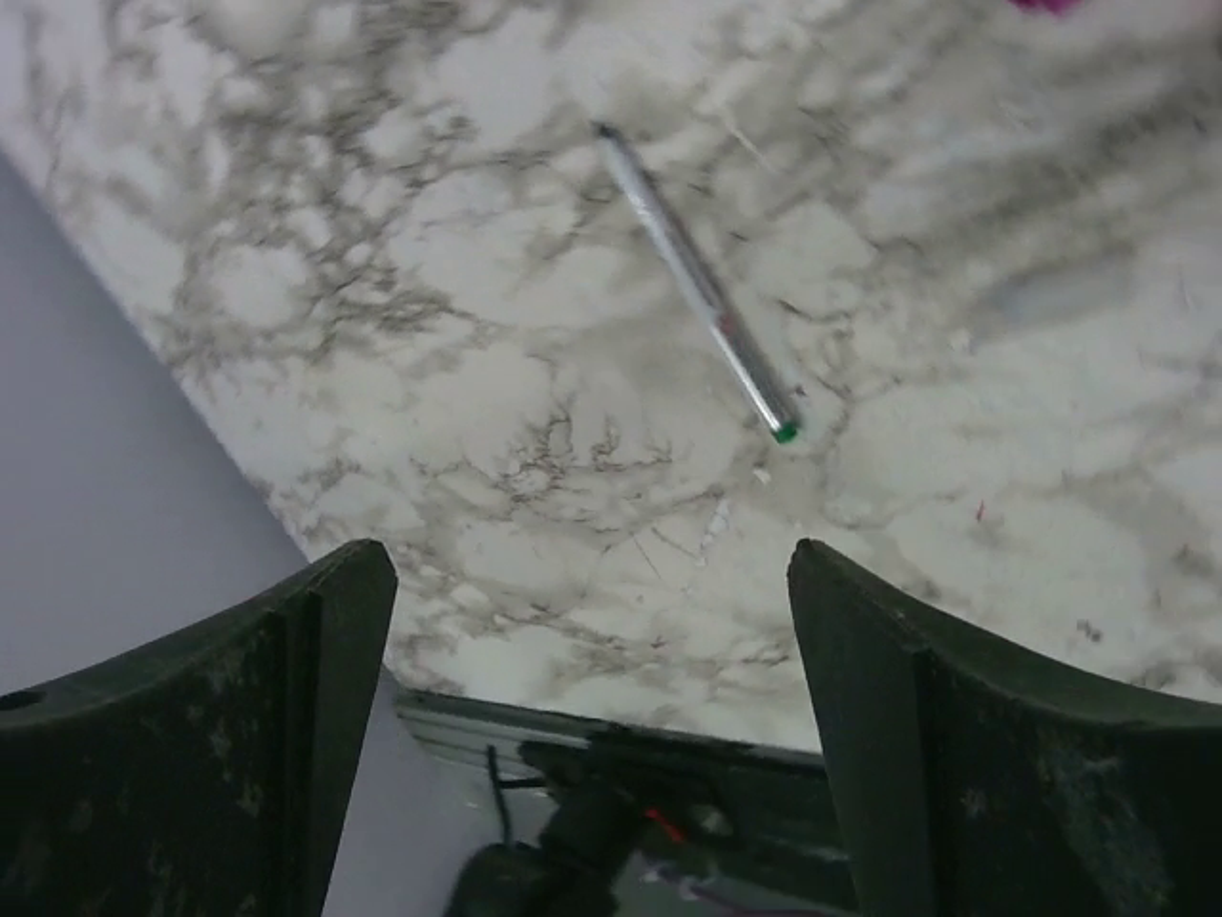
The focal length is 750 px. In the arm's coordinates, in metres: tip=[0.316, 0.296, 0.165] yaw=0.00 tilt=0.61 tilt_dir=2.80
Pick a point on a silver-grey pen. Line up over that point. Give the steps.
Silver-grey pen: at (701, 291)
Going straight down, the gripper lands at: (850, 282)
Offset right in the image ≈ -0.050 m
Offset up in the image ≈ -0.012 m
Image right, in the arm's axes = (cos(yaw), sin(yaw)) = (cos(0.00), sin(0.00)) = (1.000, 0.000)
Image up, in the arm's axes = (-sin(yaw), cos(yaw)) = (0.000, 1.000)
Move = offset right × image right + offset up × image up = -0.050 × (1.000, 0.000) + (-0.012) × (0.000, 1.000) = (-0.050, -0.012) m
Target = tip + move = (0.316, 0.296) + (-0.050, -0.012) = (0.266, 0.284) m
Distance to move = √((-0.050)² + (-0.012)²) = 0.051 m
Lined up before the move (within 0.02 m)? 0.051 ≥ 0.02, so no
